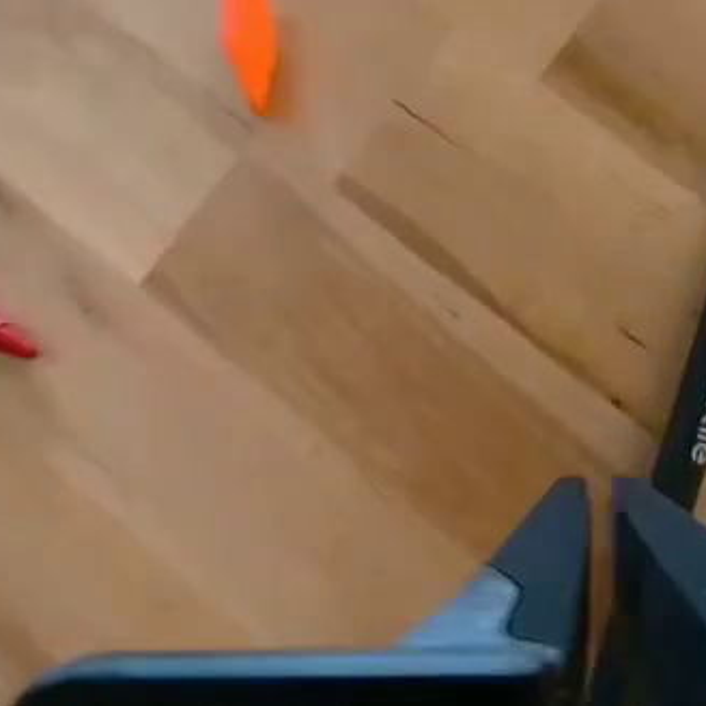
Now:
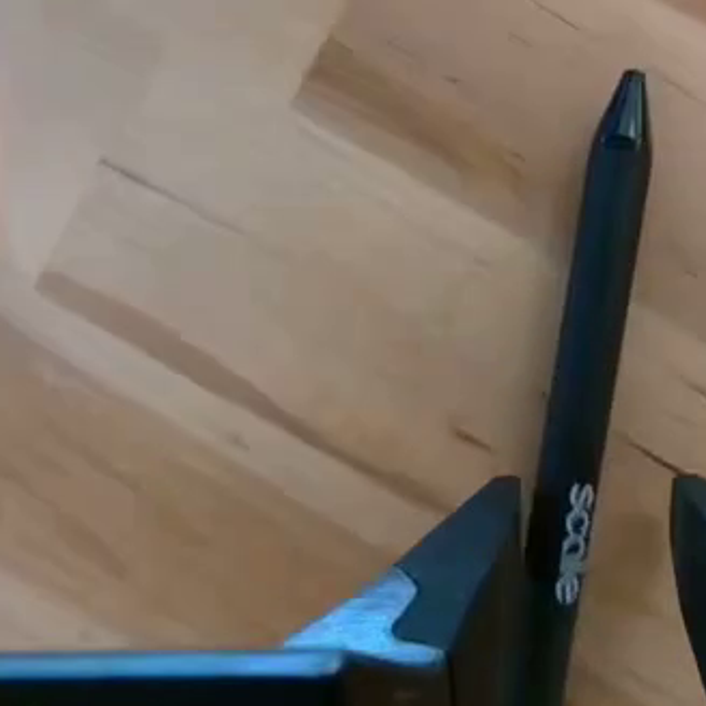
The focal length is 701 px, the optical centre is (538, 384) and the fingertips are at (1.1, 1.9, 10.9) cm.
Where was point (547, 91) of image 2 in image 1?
out of view
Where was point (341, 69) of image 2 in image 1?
[575, 57]
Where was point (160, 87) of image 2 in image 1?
[445, 55]
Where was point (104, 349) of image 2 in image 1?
[371, 235]
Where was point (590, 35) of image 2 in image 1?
out of view
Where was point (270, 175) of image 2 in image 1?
[514, 126]
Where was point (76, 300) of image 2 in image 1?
[358, 197]
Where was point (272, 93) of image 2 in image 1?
[526, 69]
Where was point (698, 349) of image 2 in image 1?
out of view
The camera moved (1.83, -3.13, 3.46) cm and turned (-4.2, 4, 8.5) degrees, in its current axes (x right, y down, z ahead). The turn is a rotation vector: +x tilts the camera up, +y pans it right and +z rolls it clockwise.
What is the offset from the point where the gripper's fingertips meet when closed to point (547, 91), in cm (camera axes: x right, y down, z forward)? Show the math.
Same point in image 1: out of view, so can't triangulate
Estimated depth ≈ 11.0 cm
Right of the camera = (x - centre x) · depth / focal length = (547 - 538) · 11.0 / 701 = 0.1 cm
Down from the camera = (y - centre y) · depth / focal length = (91 - 384) · 11.0 / 701 = -4.6 cm
Offset = (right, down, depth) - fingertips = (0.1, -4.6, 11.0) - (1.1, 1.9, 10.9) = (-1.0, -6.5, 0.1) cm
If I closed now, would that point be between the fingertips? no
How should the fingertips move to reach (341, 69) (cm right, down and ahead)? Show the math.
Same point in image 1: (575, 57)
Lens distortion: small
Corrected for the turn = (575, 57) rotated by (4.2, -4, -8.5) degrees = (472, -6)
Disparity in x = 472 - 341 = 131 px
Pixels from centre = 472 - 538 = -66 px
Depth = (focal length · move right - pixels from centre · move ahead) / disparity = (701 · 1.83 - (-66) · 3.46) / 131 = (1282.83 - (-228.36)) / 131 = 1511.19 / 131 = 11.5 cm
Right of the camera = (x - centre x) · depth / focal length = (341 - 538) · 11.5 / 701 = -3.2 cm
Down from the camera = (y - centre y) · depth / focal length = (69 - 384) · 11.5 / 701 = -5.2 cm
Offset = (right, down, depth) - fingertips = (-3.2, -5.2, 11.5) - (1.1, 1.9, 10.9) = (-4.3, -7.1, 0.6) cm
If I closed now, would that point be between the fingertips? no
